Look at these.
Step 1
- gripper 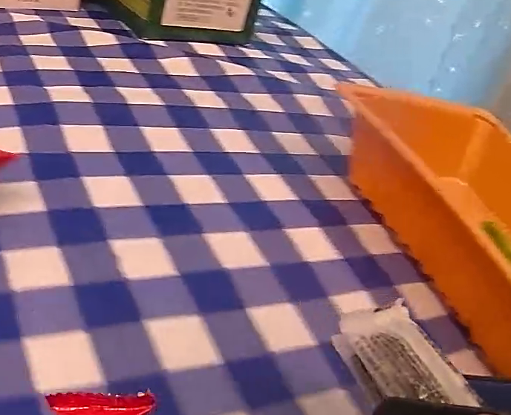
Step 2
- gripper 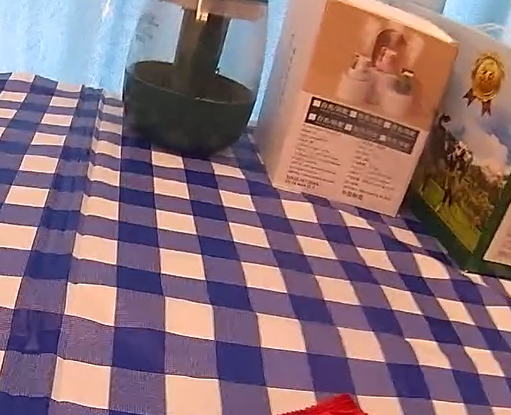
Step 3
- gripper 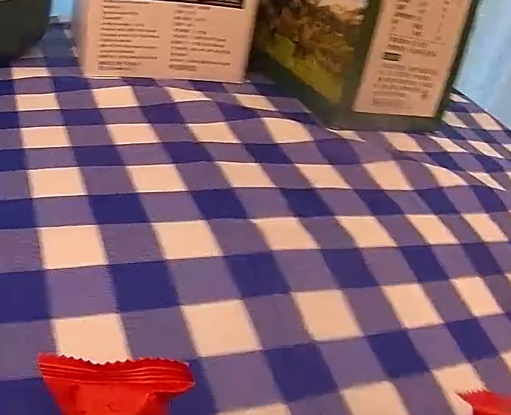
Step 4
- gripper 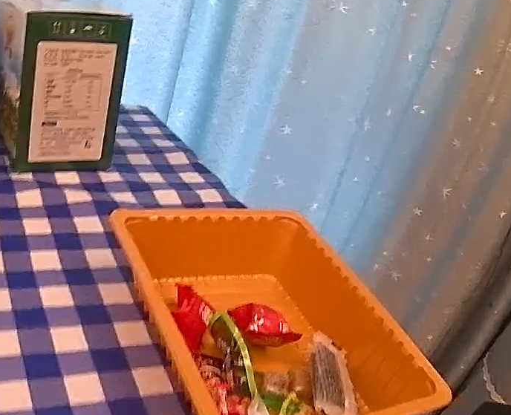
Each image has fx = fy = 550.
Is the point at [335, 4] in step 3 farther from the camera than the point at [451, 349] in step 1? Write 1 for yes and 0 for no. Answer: 1
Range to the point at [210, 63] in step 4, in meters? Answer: 1.023
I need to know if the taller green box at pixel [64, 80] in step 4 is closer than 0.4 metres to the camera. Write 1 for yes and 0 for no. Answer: 0
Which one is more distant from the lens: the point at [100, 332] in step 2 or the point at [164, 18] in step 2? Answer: point at [164, 18] in step 2
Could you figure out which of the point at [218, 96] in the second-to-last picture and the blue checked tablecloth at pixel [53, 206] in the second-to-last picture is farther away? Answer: point at [218, 96] in the second-to-last picture
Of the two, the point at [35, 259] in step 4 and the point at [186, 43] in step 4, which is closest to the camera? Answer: point at [35, 259] in step 4
